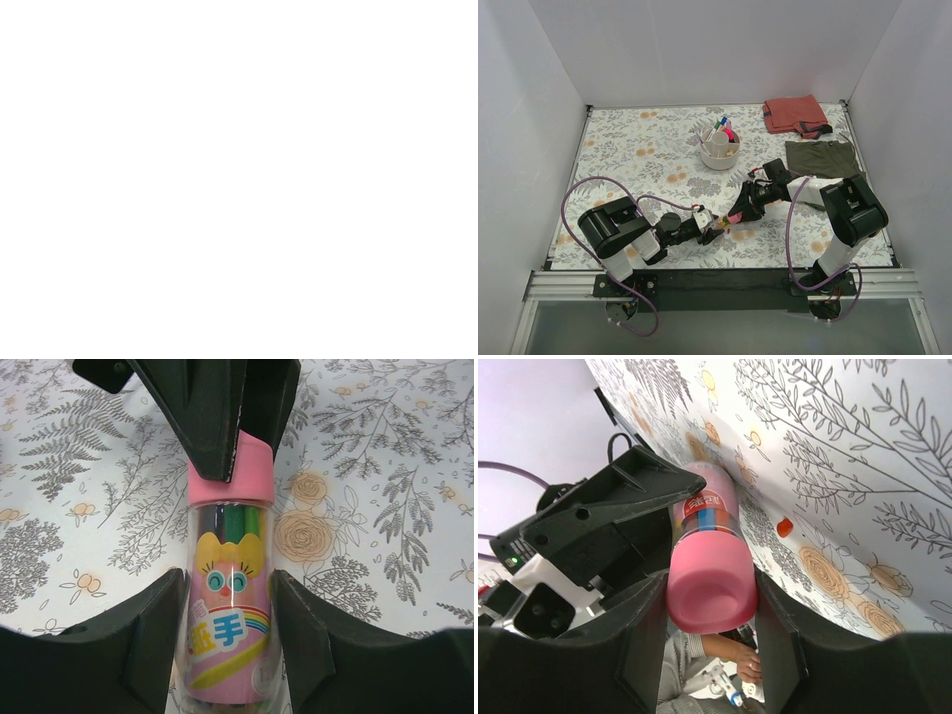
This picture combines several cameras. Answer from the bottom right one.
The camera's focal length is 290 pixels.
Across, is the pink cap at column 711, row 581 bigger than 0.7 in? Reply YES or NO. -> YES
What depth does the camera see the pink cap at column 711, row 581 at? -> 4.9 in
